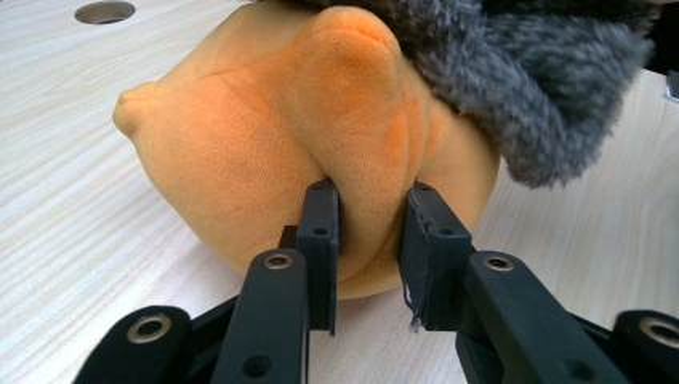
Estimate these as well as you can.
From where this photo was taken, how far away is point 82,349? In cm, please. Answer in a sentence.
From the lens, point 82,349 is about 13.7 centimetres away.
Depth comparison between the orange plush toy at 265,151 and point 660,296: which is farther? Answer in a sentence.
Of the orange plush toy at 265,151 and point 660,296, the one farther from the camera is point 660,296.
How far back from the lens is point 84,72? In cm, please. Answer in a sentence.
From the lens, point 84,72 is about 25.5 centimetres away.
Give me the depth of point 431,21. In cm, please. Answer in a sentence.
The camera is separated from point 431,21 by 9.0 centimetres.
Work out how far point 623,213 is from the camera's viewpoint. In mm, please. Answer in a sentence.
The z-distance from the camera to point 623,213 is 203 millimetres.
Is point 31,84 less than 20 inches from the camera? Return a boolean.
true
